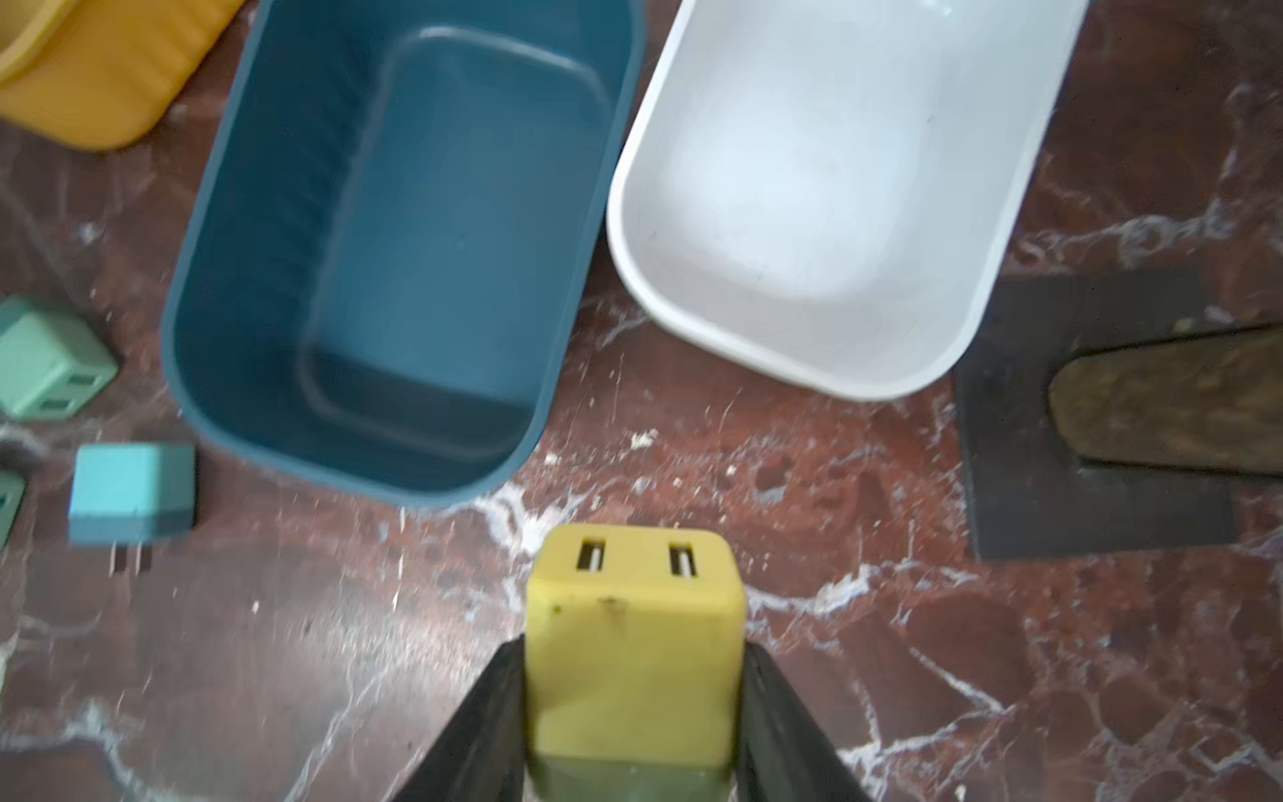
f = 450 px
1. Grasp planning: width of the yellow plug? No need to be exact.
0.04 m
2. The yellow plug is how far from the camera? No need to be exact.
0.08 m
